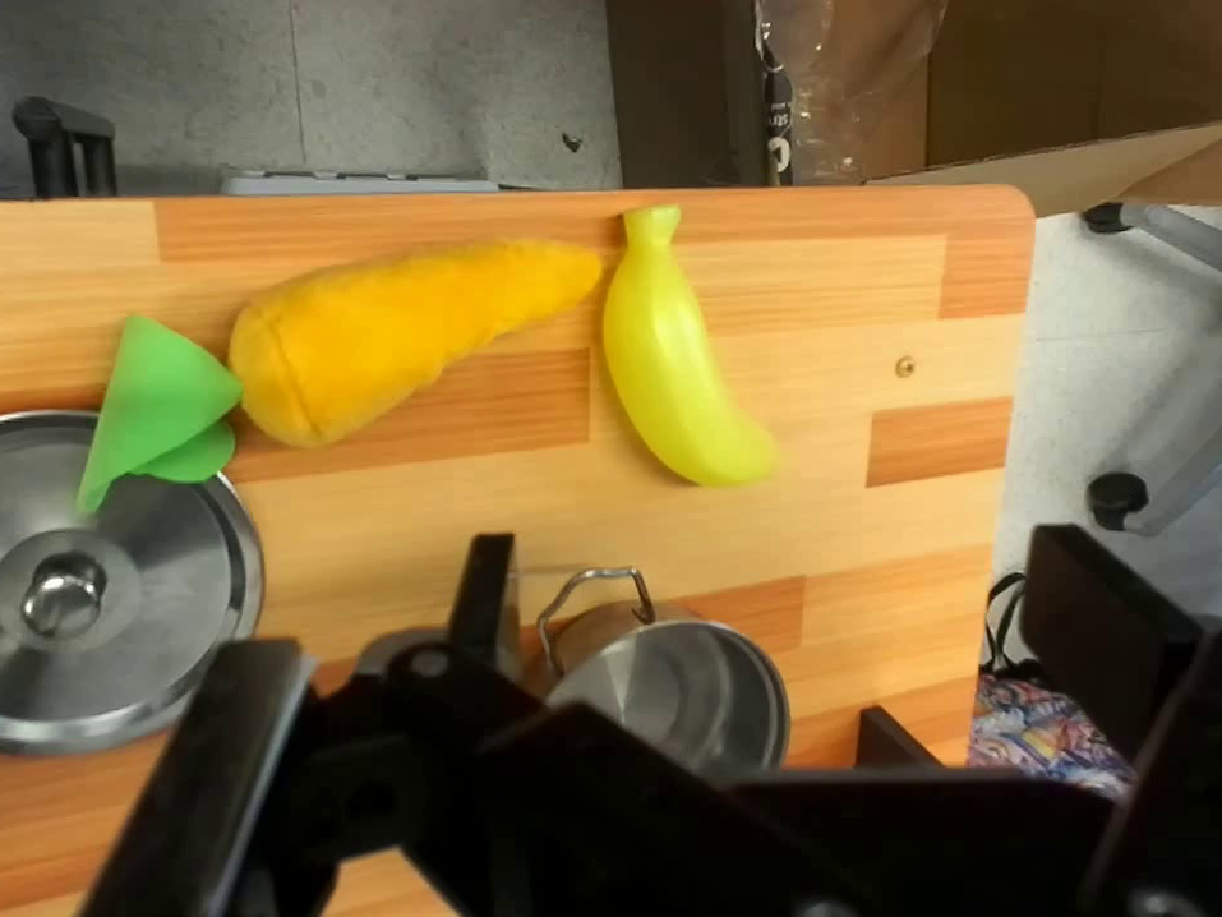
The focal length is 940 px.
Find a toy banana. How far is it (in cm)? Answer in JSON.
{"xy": [710, 442], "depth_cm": 27.9}
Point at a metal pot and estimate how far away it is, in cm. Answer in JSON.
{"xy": [664, 668], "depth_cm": 31.9}
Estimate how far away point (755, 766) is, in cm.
31.4
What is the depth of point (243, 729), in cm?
9.7
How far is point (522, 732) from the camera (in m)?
0.097
